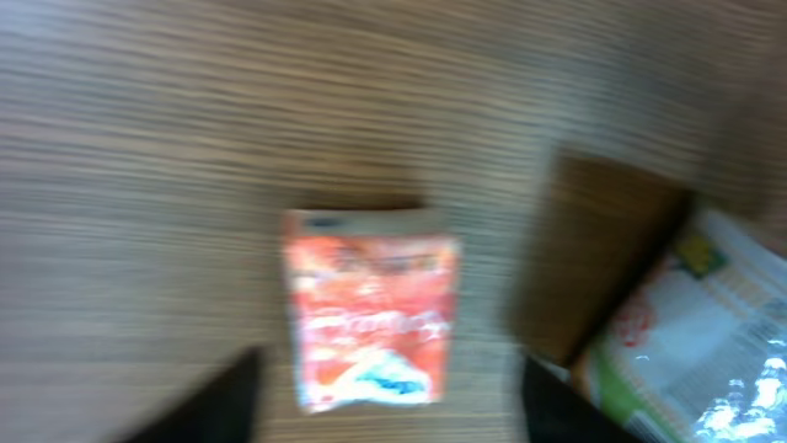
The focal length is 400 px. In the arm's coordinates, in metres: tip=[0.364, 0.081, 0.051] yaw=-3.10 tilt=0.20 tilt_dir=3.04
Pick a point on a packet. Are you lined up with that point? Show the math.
Packet: at (373, 259)
Where the gripper would land: (365, 273)
Gap right in the image ≈ 0.002 m
Gap up in the image ≈ 0.005 m
Image right, in the arm's axes = (cos(yaw), sin(yaw)) = (cos(-3.10), sin(-3.10)) = (-0.999, -0.042)
Image up, in the arm's axes = (-sin(yaw), cos(yaw)) = (0.042, -0.999)
Move = gap right * image right + gap up * image up = 0.002 * (-0.999, -0.042) + 0.005 * (0.042, -0.999) = (-0.002, -0.005) m
Target = tip + move = (0.364, 0.081) + (-0.002, -0.005) = (0.362, 0.076) m
Length of the move = sqrt((-0.002)^2 + (-0.005)^2) = 0.005 m
Lined up (within 0.02 m)? 0.005 < 0.02, so yes
